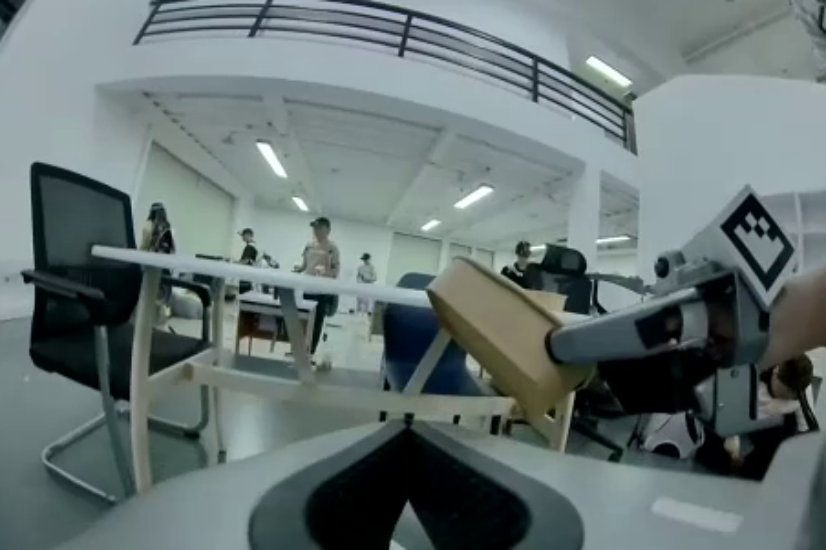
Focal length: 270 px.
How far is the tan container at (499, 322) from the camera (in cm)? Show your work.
True size ≈ 13.8 cm
Opposite edges: (449, 266), (567, 394)
Apparent size = √((567 − 449)² + (394 − 266)²) = 174 px
Depth = focal length × true size / apparent size = 270 × 13.8 / 174 = 21.4 cm
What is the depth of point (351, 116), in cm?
276.0
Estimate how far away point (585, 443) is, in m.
1.339
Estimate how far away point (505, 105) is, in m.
2.219
